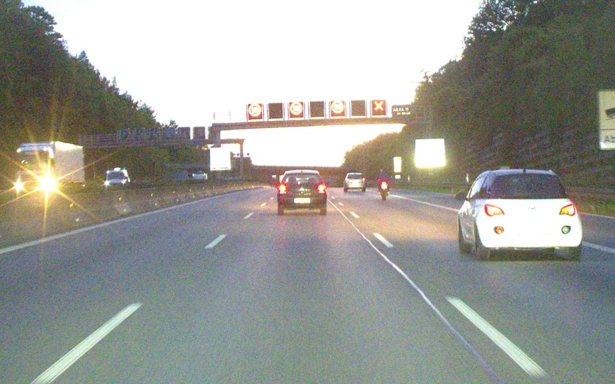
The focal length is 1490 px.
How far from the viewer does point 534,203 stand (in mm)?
22306

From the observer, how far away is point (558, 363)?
37.3 ft

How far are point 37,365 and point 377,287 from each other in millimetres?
7622

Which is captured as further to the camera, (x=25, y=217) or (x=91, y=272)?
(x=25, y=217)

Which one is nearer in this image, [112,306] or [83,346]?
[83,346]

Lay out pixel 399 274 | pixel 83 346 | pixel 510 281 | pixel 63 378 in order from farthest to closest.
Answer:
pixel 399 274
pixel 510 281
pixel 83 346
pixel 63 378

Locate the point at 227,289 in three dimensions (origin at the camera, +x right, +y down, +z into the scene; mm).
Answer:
(-978, 1185, 18199)

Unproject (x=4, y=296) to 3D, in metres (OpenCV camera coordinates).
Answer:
(-3.54, 1.21, 17.37)

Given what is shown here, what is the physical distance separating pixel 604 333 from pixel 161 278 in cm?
827

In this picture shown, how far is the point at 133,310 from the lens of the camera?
15.4m

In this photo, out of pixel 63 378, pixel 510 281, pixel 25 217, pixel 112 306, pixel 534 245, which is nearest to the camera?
pixel 63 378

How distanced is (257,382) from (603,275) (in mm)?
10543

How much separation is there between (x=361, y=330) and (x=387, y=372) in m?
2.81

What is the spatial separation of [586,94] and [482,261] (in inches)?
2268

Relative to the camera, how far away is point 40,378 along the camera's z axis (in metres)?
10.7

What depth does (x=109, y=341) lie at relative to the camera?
1279 centimetres

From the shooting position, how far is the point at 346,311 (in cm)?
1522

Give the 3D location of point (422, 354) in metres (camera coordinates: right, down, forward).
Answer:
(0.92, 1.28, 11.80)

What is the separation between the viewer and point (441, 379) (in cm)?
1047

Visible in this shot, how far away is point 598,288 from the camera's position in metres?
18.2

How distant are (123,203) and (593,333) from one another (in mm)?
35926

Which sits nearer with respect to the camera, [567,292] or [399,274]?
[567,292]

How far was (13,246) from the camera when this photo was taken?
28.2 meters
